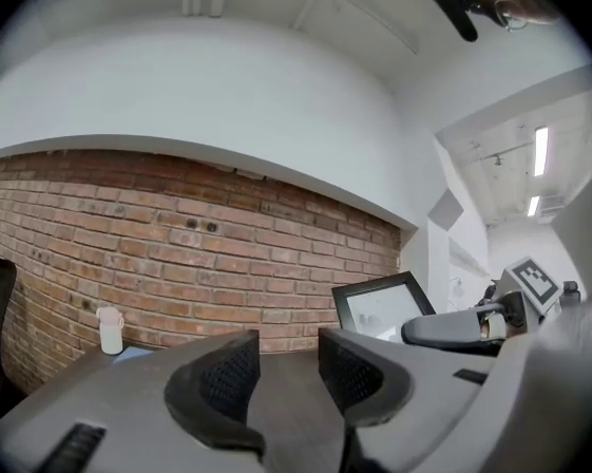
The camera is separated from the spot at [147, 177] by 0.443 m.
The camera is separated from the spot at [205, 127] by 0.428 m.
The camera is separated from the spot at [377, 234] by 0.868 m.
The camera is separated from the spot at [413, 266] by 0.837 m.
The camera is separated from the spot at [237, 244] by 0.552 m.
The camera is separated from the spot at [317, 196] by 0.731 m.
